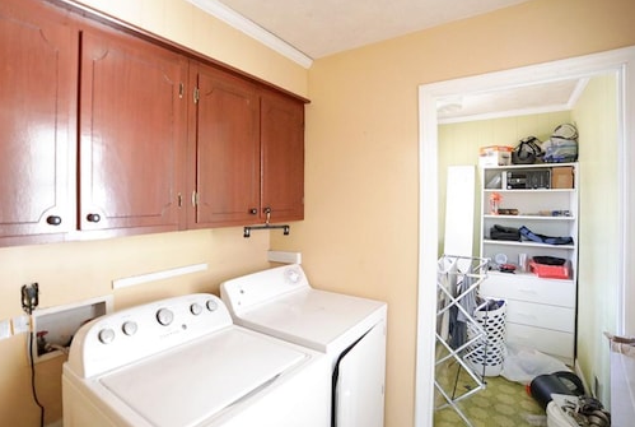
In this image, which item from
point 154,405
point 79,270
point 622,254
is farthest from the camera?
point 622,254

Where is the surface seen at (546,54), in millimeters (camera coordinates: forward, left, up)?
(1738, -1117, 789)

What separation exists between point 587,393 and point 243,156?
119 inches

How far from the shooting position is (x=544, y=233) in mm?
3667

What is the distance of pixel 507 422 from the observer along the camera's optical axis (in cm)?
242

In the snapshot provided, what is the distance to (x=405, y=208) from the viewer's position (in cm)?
207

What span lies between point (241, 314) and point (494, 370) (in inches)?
95.7

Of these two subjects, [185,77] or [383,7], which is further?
[383,7]

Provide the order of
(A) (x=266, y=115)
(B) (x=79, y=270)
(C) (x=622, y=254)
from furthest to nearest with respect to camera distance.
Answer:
(A) (x=266, y=115)
(C) (x=622, y=254)
(B) (x=79, y=270)

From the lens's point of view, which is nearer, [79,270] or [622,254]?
[79,270]

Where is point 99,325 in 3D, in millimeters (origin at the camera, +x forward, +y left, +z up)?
(1162, 841, -431)

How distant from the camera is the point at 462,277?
9.56 ft

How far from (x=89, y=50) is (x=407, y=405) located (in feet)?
8.01

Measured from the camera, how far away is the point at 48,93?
3.25ft

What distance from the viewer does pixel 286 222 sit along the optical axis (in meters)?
2.31

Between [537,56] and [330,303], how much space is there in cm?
172

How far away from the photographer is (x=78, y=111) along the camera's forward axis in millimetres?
1068

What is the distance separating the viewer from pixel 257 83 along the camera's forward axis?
1879mm

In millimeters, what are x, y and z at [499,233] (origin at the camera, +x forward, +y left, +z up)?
(3665, -1889, -216)

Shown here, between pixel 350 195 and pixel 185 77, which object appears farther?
pixel 350 195

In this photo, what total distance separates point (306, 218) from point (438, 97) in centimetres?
115

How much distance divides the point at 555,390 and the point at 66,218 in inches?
125

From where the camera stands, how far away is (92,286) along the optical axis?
1.40m
